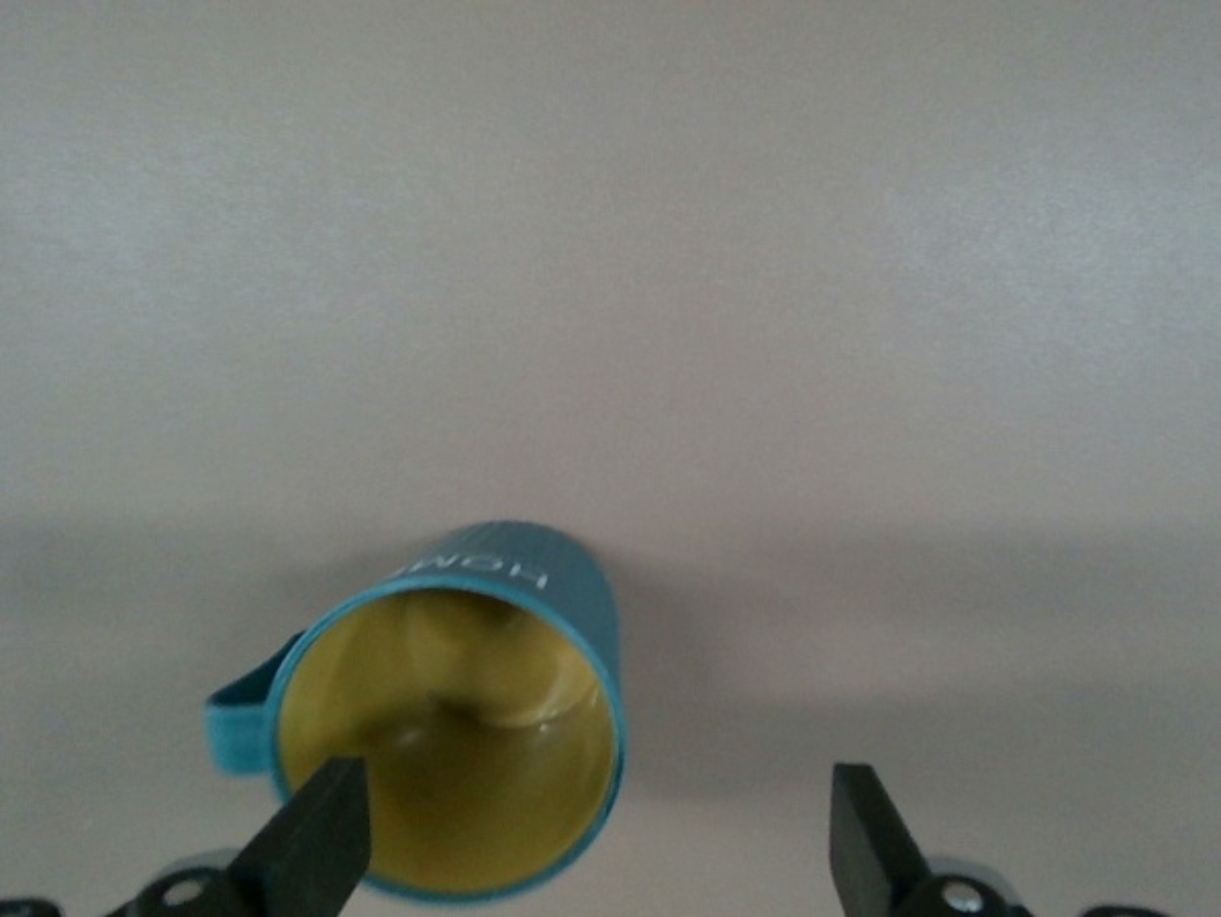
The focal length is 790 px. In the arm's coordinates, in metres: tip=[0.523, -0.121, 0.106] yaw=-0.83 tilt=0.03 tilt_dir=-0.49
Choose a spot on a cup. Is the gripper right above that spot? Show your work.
Cup: at (460, 738)
Spot straight below the gripper: (615, 630)
Gap right in the picture ≈ -0.052 m
Gap up in the picture ≈ -0.032 m
Picture right, in the arm's axes = (cos(yaw), sin(yaw)) = (cos(-0.83), sin(-0.83)) = (0.675, -0.738)
Picture up, in the arm's axes = (-sin(yaw), cos(yaw)) = (0.738, 0.675)
Move = gap right * picture right + gap up * picture up = -0.052 * (0.675, -0.738) + (-0.032) * (0.738, 0.675) = (-0.059, 0.017) m
Goal = tip + move = (0.523, -0.121) + (-0.059, 0.017) = (0.464, -0.104) m
Distance to move = sqrt((-0.059)^2 + 0.017^2) = 0.061 m
Lined up (within 0.02 m)? 0.061 >= 0.02, so no
